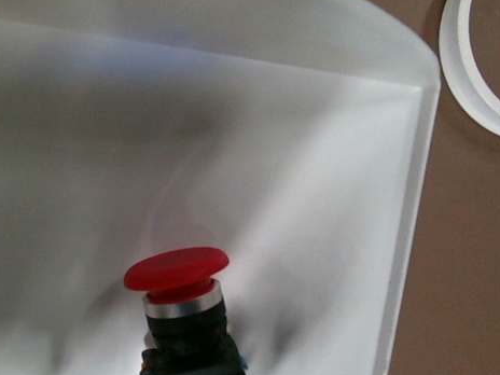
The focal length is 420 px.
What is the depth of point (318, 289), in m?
0.176
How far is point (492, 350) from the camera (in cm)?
32.8
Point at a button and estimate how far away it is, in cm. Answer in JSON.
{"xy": [184, 347], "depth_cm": 14.6}
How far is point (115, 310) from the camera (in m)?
0.173
